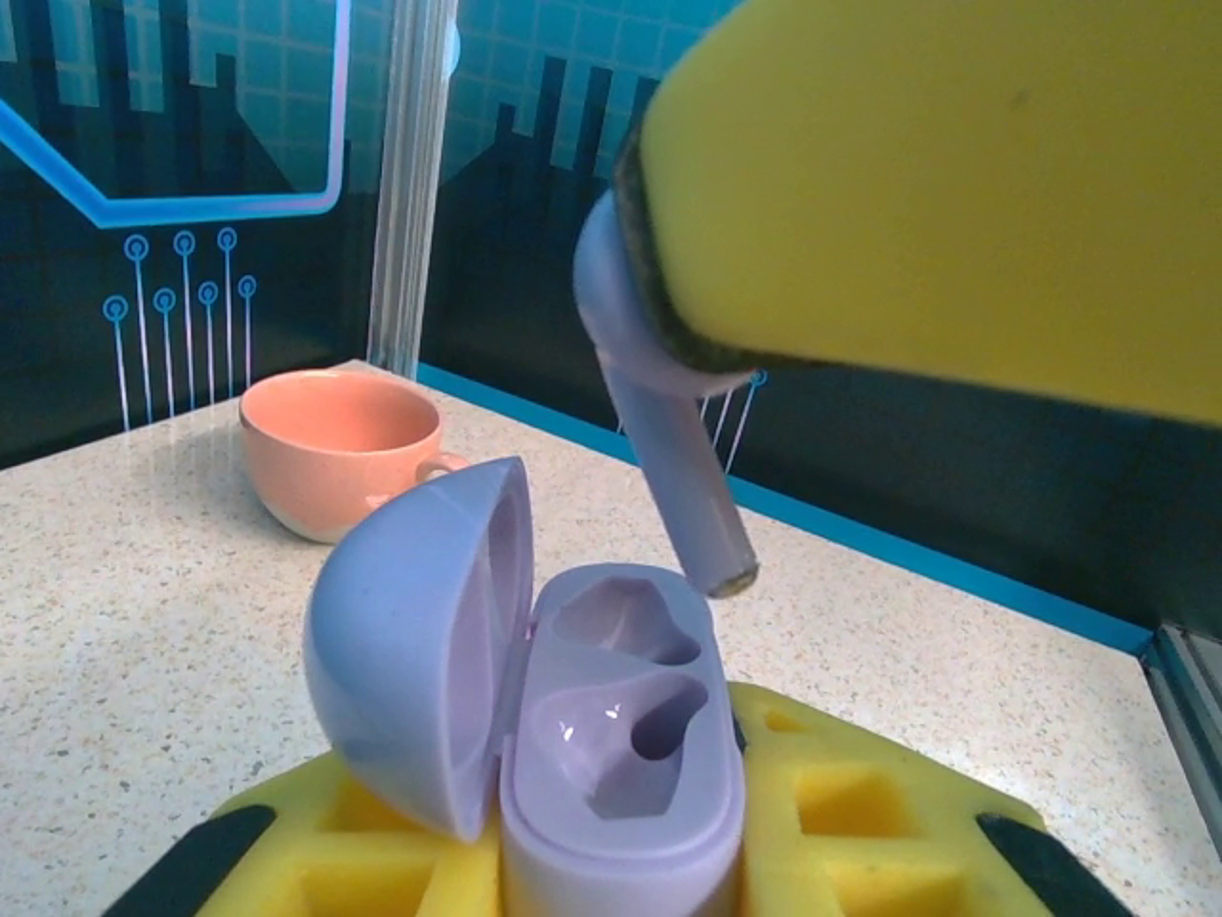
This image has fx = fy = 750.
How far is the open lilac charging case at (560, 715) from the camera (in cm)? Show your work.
Real size ≈ 4.2 cm
Endpoints: (355, 531), (735, 871)
Size in pixels = √((735 − 355)² + (871 − 531)²) = 510 px
Depth = focal length × real size / size in pixels = 750 × 4.2 / 510 = 6.2 cm
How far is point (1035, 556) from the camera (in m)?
0.603
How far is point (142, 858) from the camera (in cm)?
26.6
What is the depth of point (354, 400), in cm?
49.5
